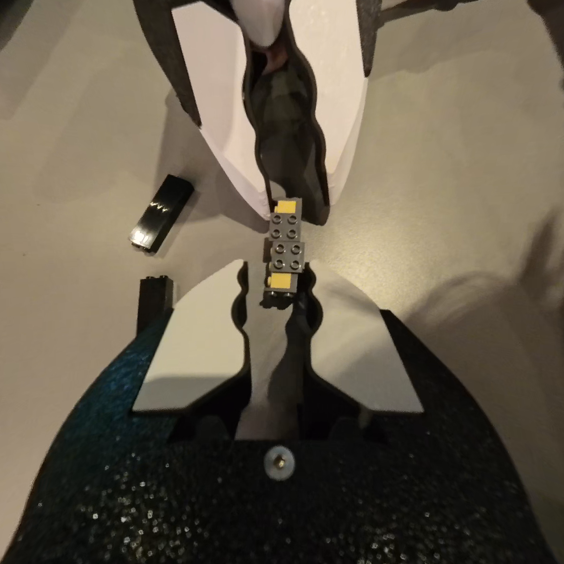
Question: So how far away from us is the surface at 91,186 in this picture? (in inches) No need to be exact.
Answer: 7 in.

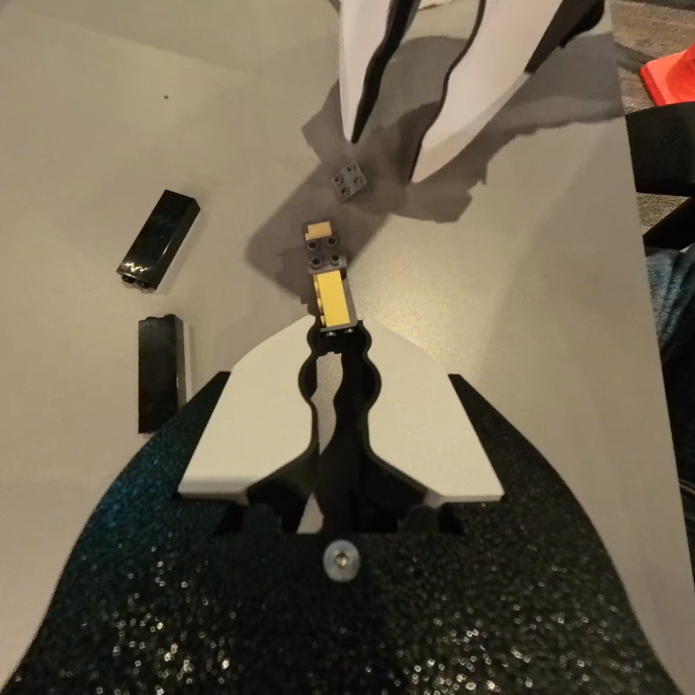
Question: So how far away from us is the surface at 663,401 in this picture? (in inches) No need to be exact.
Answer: 6 in.

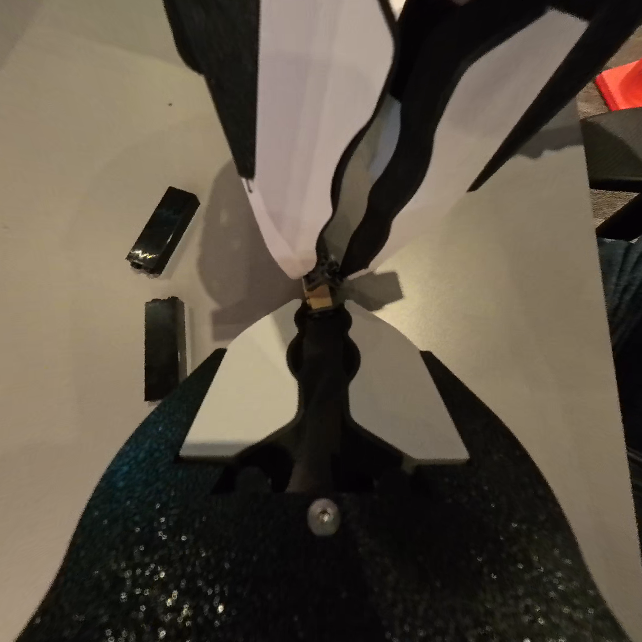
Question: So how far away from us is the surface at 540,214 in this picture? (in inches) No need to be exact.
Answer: 7 in.

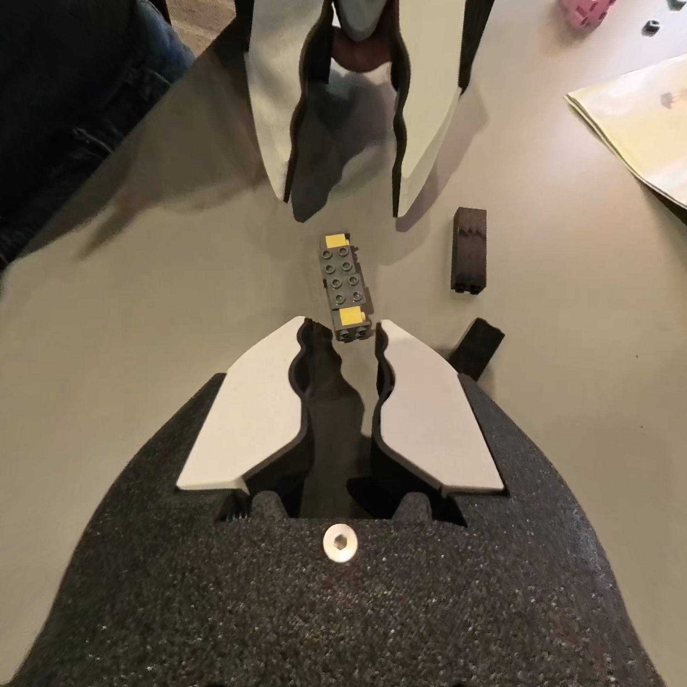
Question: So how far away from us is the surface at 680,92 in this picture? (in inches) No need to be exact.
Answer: 8 in.

